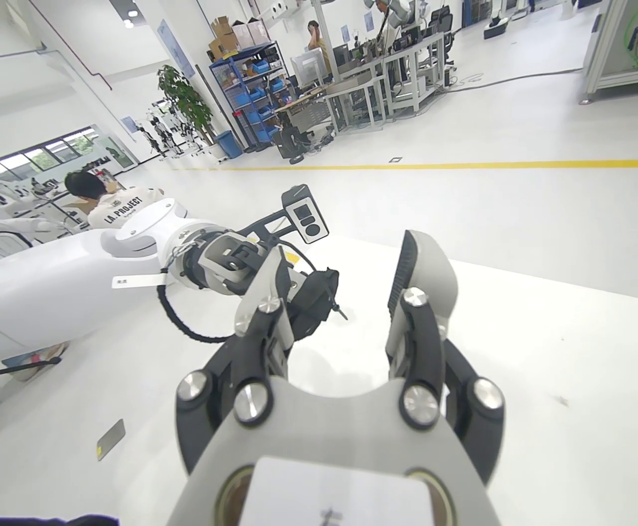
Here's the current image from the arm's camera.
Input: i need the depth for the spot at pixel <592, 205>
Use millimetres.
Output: The depth is 1238 millimetres.
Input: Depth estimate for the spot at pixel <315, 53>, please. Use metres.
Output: 3.50 metres.
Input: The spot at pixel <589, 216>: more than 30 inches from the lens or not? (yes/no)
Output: Yes.
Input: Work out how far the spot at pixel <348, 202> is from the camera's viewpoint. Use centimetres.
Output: Depth: 216 centimetres.
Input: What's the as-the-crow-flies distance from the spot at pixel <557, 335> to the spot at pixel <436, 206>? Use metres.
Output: Close to 1.51 metres.
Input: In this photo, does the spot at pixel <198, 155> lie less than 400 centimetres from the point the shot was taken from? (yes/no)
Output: No.
